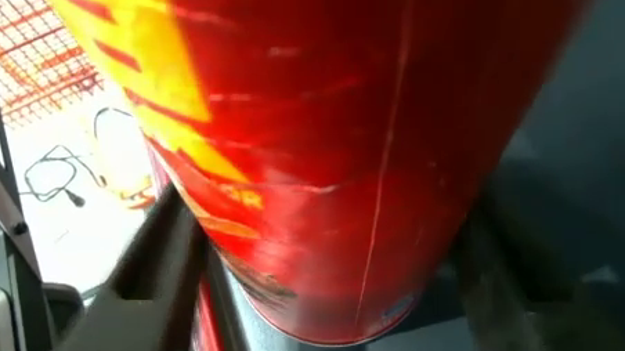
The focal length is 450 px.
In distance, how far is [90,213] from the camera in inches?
50.18

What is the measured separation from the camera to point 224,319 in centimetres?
16.3

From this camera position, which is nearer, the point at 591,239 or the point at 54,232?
the point at 591,239

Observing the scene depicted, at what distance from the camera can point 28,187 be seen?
1.343 meters

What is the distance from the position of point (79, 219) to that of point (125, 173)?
186 mm

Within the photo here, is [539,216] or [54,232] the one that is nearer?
[539,216]

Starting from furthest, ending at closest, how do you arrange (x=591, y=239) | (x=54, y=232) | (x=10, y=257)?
(x=54, y=232), (x=10, y=257), (x=591, y=239)

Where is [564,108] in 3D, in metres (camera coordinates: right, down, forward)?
(0.101, -0.027, 0.183)

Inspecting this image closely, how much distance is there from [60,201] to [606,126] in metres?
1.434

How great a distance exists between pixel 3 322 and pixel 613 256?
1.240 feet

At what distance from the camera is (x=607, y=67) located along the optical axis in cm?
18.8

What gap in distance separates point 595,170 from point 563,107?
0.029 metres

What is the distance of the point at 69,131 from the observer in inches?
53.89

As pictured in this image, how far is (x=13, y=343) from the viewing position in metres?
0.319

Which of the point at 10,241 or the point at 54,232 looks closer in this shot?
the point at 10,241

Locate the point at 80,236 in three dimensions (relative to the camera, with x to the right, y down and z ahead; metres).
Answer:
(-0.654, 0.174, 1.250)

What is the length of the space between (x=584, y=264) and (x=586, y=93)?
0.071 metres

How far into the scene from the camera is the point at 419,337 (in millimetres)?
153

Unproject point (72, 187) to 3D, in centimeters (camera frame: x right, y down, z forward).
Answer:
(-71.6, 3.5, 132.2)

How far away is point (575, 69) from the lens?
19.0cm

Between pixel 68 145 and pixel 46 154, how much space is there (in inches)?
2.87

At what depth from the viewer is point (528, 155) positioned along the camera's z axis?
177mm

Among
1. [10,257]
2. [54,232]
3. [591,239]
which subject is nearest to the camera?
[591,239]
